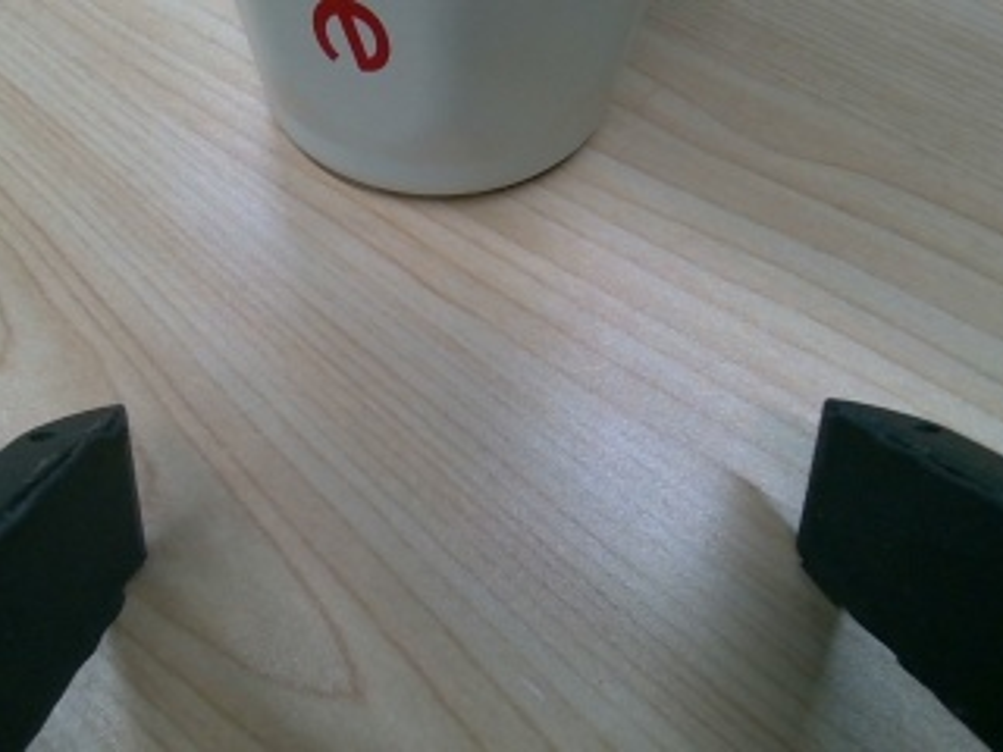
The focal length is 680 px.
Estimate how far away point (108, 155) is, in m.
0.125
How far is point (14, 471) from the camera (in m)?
0.062
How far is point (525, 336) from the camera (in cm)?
10.8
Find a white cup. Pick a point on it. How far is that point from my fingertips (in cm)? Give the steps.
Where the fingertips would meet: at (463, 415), depth ≈ 11.2 cm
White cup: at (440, 95), depth ≈ 9.9 cm
Ahead = object depth - fingertip depth = 9.9 - 11.2 = -1.3 cm
Right of the fingertips ≈ -0.4 cm
Down from the fingertips ≈ -4.7 cm
Distance = √(ahead² + right² + down²) = √((-1.3)² + (-0.4)² + (-4.7)²) = 4.9 cm
